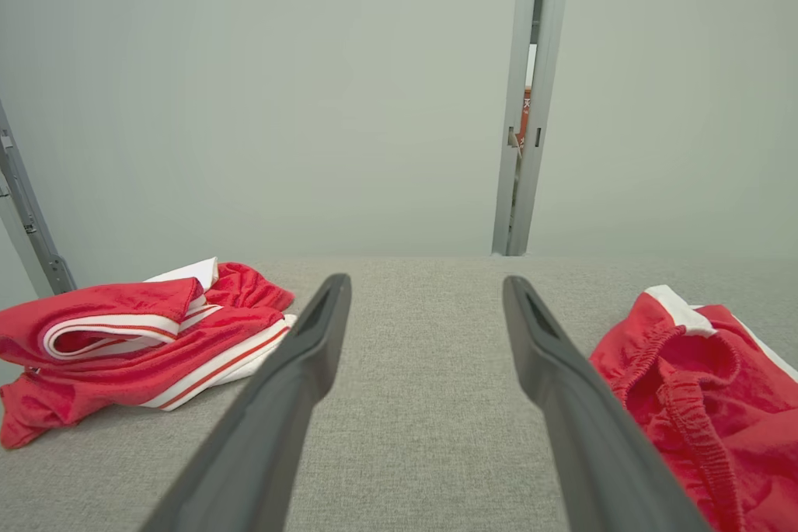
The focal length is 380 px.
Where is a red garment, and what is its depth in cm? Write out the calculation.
Position in the image: (129, 344)
Opposite edges: (126, 284), (156, 407)
Apparent size = √((156 − 126)² + (407 − 284)²) = 127 px
Real size ≈ 9.3 cm
Depth = focal length × real size ÷ apparent size = 380 × 9.3 ÷ 127 = 27.8 cm
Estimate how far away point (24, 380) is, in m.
0.25
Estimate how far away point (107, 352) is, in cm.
26.2
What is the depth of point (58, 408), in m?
0.25
